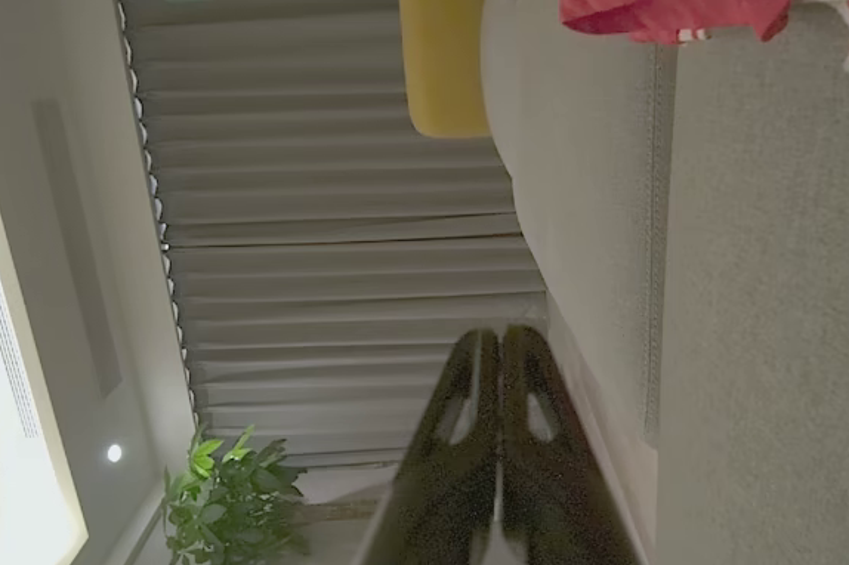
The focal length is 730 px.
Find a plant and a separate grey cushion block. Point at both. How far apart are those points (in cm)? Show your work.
Plant: pixel (232, 497), depth ≈ 331.3 cm
Separate grey cushion block: pixel (582, 88), depth ≈ 69.2 cm
Offset in the image plane ≈ 170.8 cm
Depth offset = 331.3 − 69.2 = 262.1 cm
Distance = √(offset in the image plane² + depth offset²) = √(170.8² + 262.1²) = 312.8 cm
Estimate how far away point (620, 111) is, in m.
0.598
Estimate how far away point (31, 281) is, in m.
3.071
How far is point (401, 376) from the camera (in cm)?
406.0
